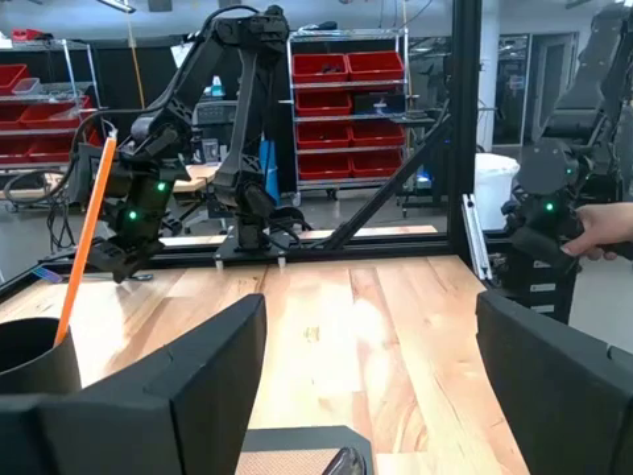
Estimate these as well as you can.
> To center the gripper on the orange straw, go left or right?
left
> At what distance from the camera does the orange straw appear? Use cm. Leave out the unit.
27.3
